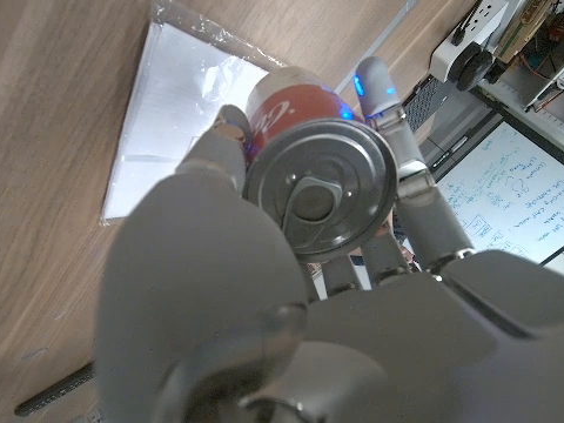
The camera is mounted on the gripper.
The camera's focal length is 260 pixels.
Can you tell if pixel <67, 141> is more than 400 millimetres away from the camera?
no
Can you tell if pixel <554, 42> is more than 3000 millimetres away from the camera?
no
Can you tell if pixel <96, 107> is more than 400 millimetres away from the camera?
no
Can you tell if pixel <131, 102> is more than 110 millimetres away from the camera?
yes
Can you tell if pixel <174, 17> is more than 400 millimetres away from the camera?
no
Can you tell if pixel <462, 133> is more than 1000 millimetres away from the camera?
yes
